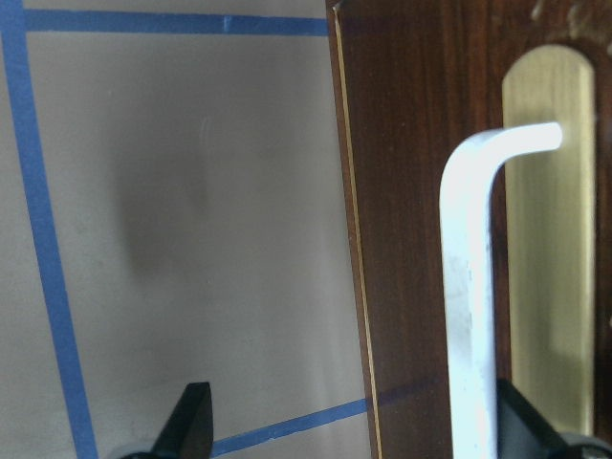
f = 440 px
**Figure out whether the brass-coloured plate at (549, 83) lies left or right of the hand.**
Right.

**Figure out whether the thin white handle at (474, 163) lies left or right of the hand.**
Right.

